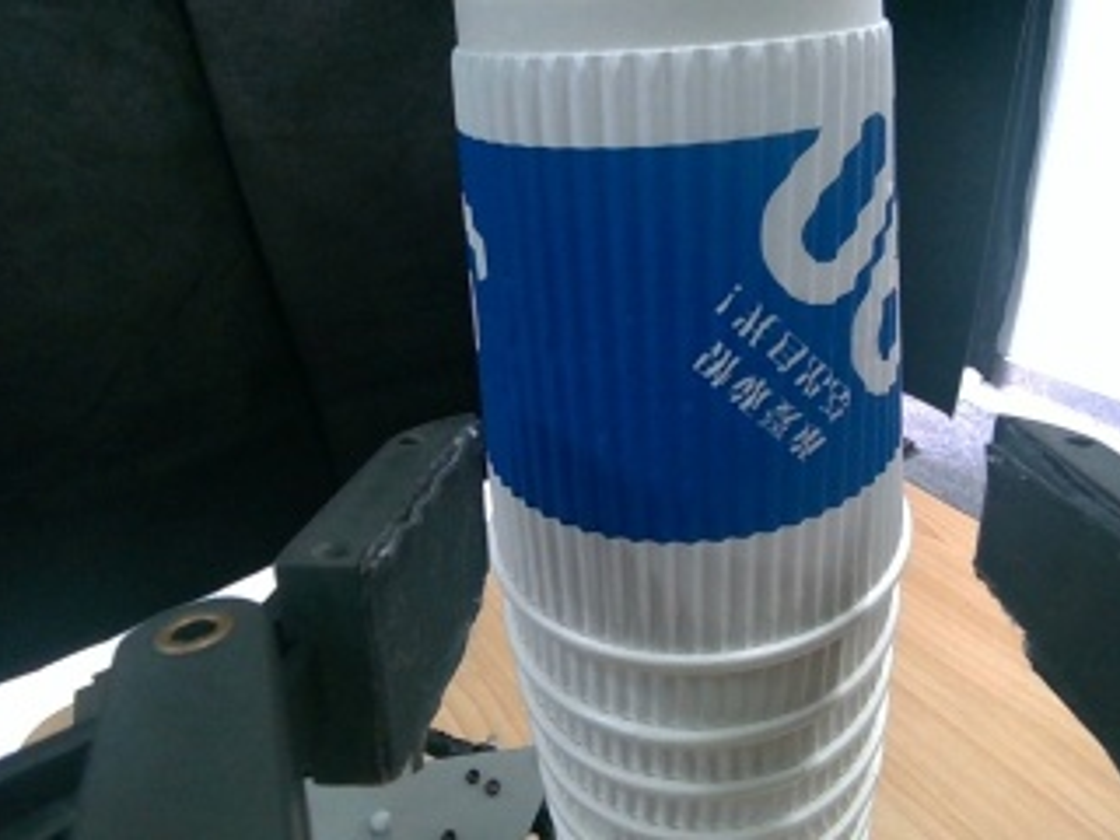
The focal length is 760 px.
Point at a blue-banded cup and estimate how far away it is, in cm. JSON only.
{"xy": [680, 351], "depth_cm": 9.5}
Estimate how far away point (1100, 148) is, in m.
1.514
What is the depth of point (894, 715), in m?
0.430
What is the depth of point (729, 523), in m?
0.105
